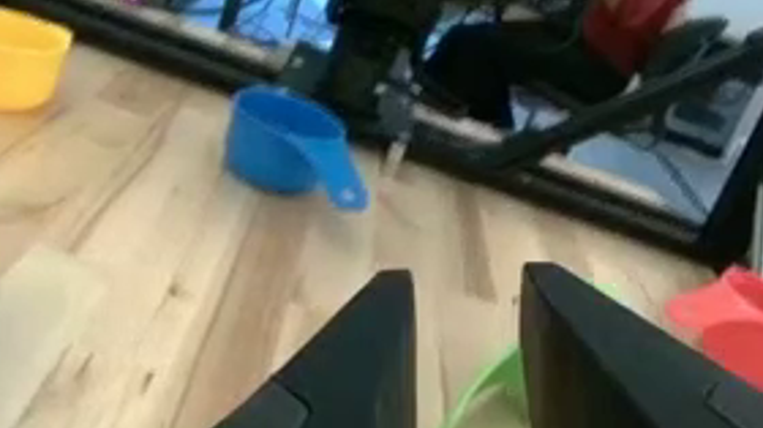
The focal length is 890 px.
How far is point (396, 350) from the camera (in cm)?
8.1
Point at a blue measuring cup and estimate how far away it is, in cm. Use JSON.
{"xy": [287, 151], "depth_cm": 59.4}
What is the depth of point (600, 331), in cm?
8.4
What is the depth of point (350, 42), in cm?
75.4
